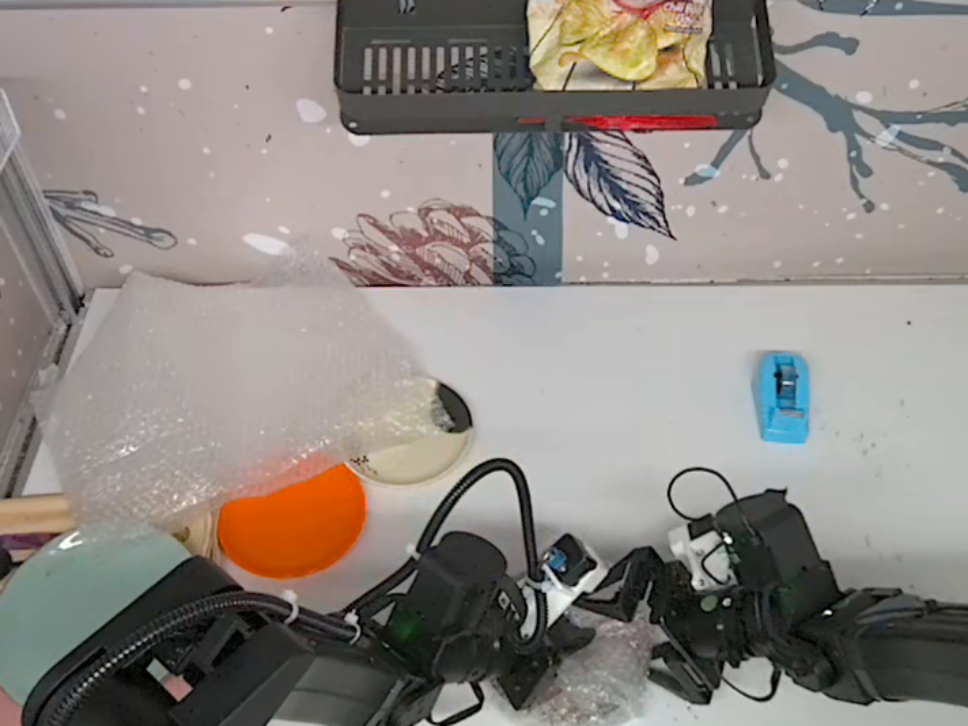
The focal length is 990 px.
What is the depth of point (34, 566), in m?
0.96
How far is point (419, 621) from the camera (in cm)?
74.7
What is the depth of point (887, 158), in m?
1.14
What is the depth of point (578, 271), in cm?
125.0
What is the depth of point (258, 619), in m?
0.55
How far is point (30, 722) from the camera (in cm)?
49.8
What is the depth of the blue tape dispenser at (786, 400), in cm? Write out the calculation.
Edge pixels: (786, 350), (786, 450)
True size ≈ 11.2 cm
Size in pixels = 450 − 350 = 100 px
Depth = focal length × true size ÷ size in pixels = 990 × 11.2 ÷ 100 = 110.9 cm
